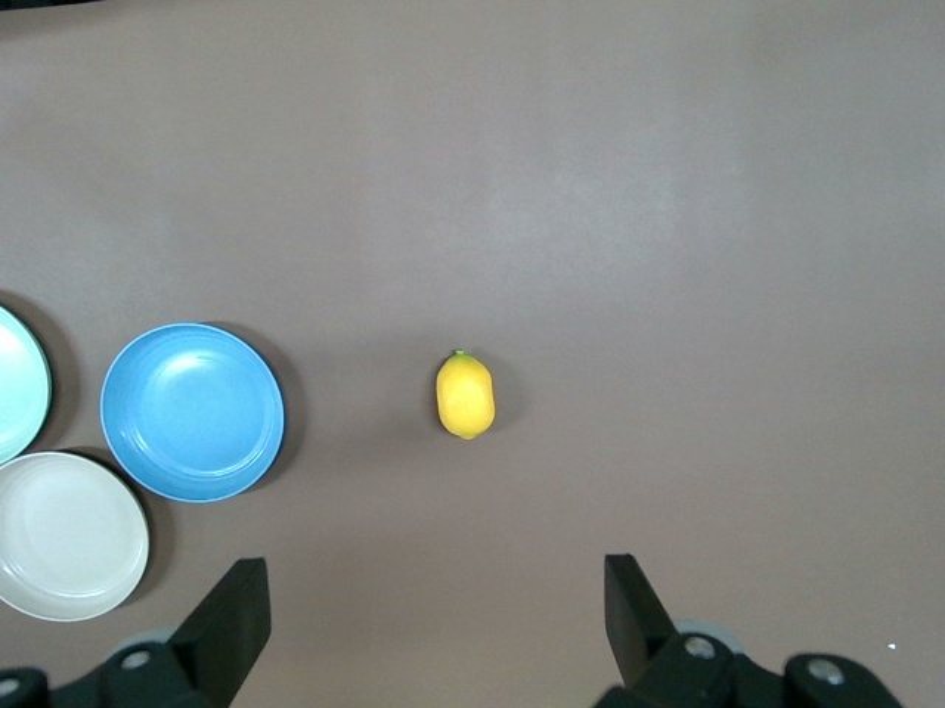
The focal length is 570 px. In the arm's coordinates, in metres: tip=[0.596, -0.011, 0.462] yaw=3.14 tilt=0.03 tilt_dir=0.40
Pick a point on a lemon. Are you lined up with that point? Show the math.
Lemon: pixel (464, 382)
Where the gripper would land: (472, 360)
Gap right in the picture ≈ -0.009 m
Gap up in the picture ≈ -0.020 m
Picture right, in the arm's axes = (cos(yaw), sin(yaw)) = (cos(3.14), sin(3.14)) = (-1.000, 0.002)
Picture up, in the arm's axes = (-sin(yaw), cos(yaw)) = (-0.002, -1.000)
Move = gap right × picture right + gap up × picture up = -0.009 × (-1.000, 0.002) + (-0.020) × (-0.002, -1.000) = (0.009, 0.020) m
Goal = tip + move = (0.596, -0.011) + (0.009, 0.020) = (0.605, 0.009) m
Length of the move = √(0.009² + 0.020²) = 0.022 m
Lined up (within 0.02 m)? 0.022 ≥ 0.02, so no
